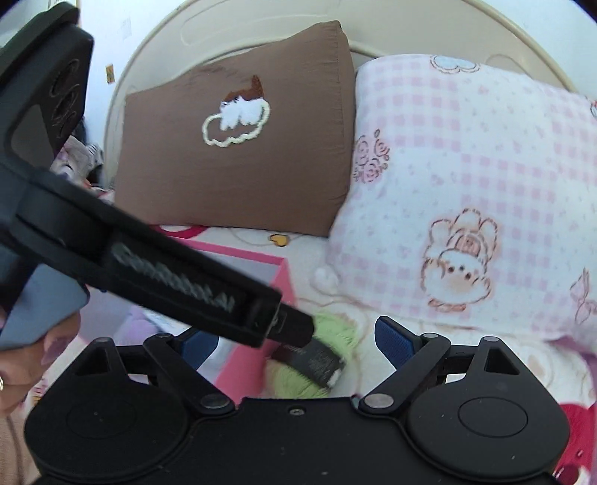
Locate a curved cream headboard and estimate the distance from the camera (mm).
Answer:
(238, 22), 389 mm

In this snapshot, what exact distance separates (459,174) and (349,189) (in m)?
0.16

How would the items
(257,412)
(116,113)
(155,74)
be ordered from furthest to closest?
(116,113)
(155,74)
(257,412)

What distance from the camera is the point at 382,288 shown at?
0.34m

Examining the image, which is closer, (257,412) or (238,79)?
(257,412)

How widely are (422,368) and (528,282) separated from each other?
0.31 meters

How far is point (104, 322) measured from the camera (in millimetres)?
335

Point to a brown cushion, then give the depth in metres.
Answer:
[238, 149], 0.412 metres

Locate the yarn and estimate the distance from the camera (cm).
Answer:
(328, 358), 25.7 cm

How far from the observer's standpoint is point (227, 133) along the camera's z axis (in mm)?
412

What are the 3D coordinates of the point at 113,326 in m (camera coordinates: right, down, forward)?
(-0.265, 0.099, 0.332)

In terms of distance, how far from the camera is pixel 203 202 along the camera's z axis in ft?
1.58

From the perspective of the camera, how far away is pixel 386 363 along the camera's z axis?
29.2 centimetres

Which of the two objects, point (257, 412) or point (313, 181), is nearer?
point (257, 412)

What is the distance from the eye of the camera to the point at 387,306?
1.114 feet

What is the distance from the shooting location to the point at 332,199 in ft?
1.33

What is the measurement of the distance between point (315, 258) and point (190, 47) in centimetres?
54.8

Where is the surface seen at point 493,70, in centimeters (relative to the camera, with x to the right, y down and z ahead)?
(26.1, -25.1, 23.7)

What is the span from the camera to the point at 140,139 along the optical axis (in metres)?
0.52

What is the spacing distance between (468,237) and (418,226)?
0.06 m
